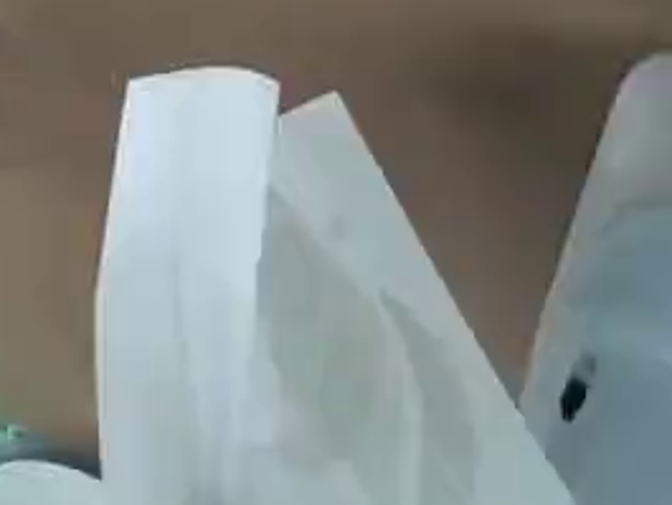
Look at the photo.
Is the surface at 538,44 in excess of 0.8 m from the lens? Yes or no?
No
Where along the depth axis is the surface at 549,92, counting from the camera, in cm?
Roughly 36 cm
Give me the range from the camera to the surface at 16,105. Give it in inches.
Roughly 17 in
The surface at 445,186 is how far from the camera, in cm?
Roughly 39 cm
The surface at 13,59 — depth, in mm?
Roughly 418 mm
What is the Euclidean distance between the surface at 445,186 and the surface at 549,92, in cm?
Roughly 6 cm
